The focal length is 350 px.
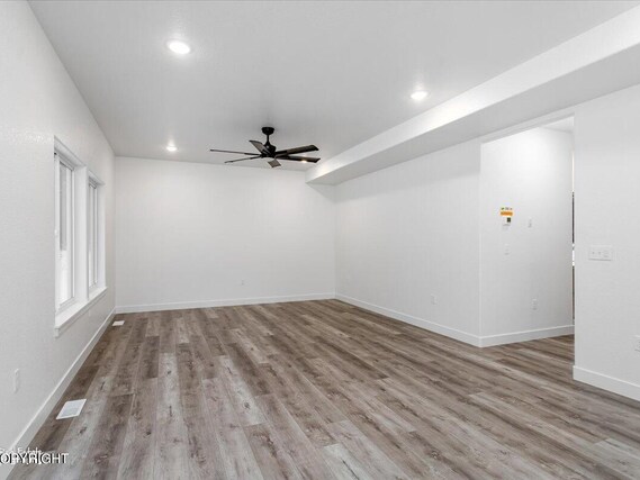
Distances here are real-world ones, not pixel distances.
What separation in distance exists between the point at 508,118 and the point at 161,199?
558 cm

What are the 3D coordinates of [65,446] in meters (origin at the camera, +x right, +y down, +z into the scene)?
(-1.55, 1.26, 2.08)

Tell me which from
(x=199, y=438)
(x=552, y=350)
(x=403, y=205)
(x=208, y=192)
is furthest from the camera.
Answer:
(x=208, y=192)

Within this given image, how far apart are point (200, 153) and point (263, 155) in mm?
1828

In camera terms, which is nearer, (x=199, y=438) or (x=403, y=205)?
(x=199, y=438)

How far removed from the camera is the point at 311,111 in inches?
165

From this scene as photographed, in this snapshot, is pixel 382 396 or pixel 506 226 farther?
pixel 506 226

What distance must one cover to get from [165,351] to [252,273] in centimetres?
319

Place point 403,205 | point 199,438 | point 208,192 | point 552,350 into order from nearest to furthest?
point 199,438 < point 552,350 < point 403,205 < point 208,192

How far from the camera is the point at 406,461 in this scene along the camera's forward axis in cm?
204

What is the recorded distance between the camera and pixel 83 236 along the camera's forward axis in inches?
150

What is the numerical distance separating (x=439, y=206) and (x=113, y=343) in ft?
15.1

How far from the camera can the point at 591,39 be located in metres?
2.58

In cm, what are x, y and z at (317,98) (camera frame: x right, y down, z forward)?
(-3, -152, 379)

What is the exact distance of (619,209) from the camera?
9.95ft

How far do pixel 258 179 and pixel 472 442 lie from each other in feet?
19.5

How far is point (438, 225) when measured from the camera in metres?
4.97

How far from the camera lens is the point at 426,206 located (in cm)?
519

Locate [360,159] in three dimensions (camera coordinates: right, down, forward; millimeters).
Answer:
(626, -1274, 5588)

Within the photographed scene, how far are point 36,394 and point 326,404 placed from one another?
6.56ft

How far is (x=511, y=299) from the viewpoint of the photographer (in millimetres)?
4497

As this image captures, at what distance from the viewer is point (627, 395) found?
295 centimetres

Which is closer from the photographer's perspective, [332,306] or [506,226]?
[506,226]
